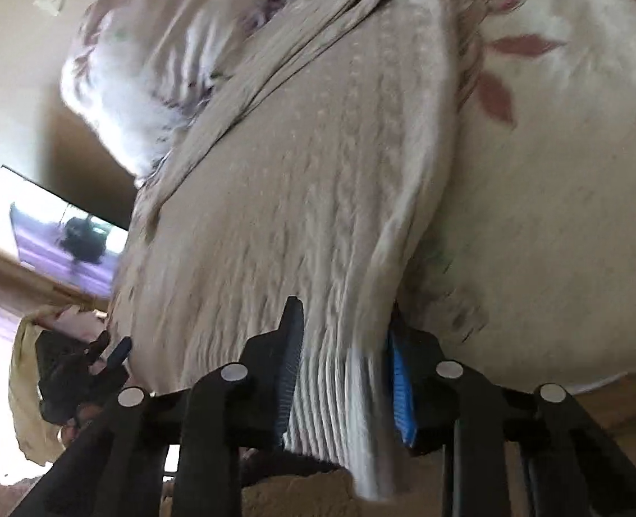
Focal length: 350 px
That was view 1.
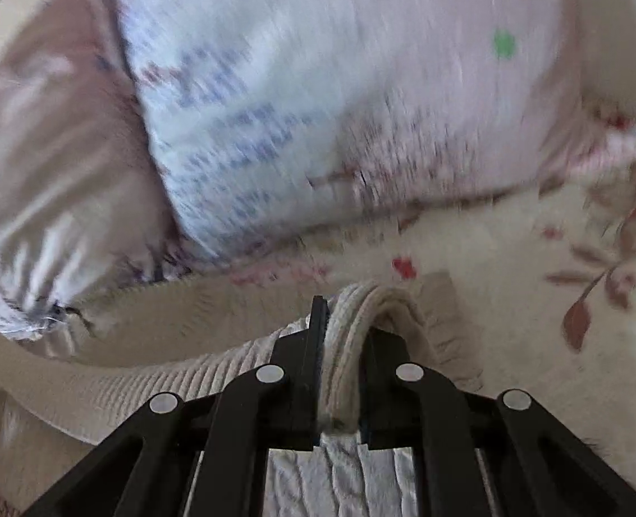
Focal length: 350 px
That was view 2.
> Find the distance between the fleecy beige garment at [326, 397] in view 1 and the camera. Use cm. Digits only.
13.3
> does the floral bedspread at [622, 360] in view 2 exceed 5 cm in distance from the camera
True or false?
True
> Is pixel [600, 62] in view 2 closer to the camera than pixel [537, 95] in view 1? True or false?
False
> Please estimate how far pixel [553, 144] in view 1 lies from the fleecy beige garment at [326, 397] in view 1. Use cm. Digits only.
12.9
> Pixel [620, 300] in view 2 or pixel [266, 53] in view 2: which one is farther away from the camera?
pixel [266, 53] in view 2
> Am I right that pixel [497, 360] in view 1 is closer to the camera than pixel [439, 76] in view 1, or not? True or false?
True
